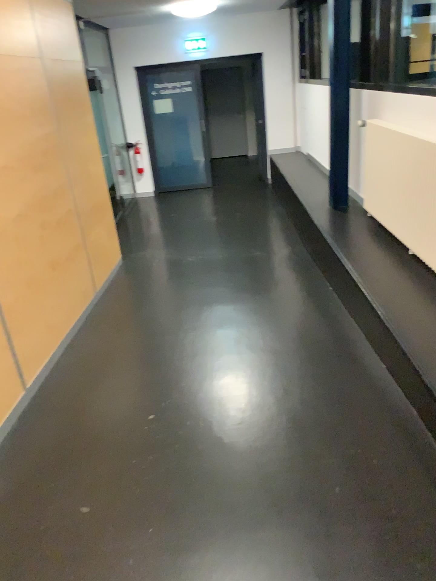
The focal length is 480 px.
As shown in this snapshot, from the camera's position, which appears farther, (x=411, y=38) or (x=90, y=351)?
(x=411, y=38)

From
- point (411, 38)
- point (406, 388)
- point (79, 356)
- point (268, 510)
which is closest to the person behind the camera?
point (268, 510)

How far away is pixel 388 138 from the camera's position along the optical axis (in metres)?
3.40

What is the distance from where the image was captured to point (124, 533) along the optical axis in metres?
1.78

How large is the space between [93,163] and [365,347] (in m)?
3.03

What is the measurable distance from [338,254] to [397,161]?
31.1 inches

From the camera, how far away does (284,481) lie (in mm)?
1948

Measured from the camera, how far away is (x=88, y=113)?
455 cm

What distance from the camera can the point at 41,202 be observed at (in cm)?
318

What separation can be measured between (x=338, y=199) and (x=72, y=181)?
8.00ft

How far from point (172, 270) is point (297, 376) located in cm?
239

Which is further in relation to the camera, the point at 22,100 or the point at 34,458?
the point at 22,100

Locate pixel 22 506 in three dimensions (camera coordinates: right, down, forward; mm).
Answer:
(-795, 908, 1966)

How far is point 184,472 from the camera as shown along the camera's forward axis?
2.06 meters

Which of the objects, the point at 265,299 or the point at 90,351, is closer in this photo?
the point at 90,351

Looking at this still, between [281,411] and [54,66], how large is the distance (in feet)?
10.3

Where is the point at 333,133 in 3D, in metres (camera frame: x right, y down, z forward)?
(1.06, -1.37, 4.38)

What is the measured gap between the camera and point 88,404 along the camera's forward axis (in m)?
2.65

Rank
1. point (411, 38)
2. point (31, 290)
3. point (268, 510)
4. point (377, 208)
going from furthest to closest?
point (411, 38) > point (377, 208) > point (31, 290) > point (268, 510)

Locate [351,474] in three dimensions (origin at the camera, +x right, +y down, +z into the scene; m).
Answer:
(0.54, 0.77, 1.94)

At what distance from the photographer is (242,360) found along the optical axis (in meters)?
2.96

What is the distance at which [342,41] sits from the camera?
424 cm

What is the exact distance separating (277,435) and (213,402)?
0.45 m
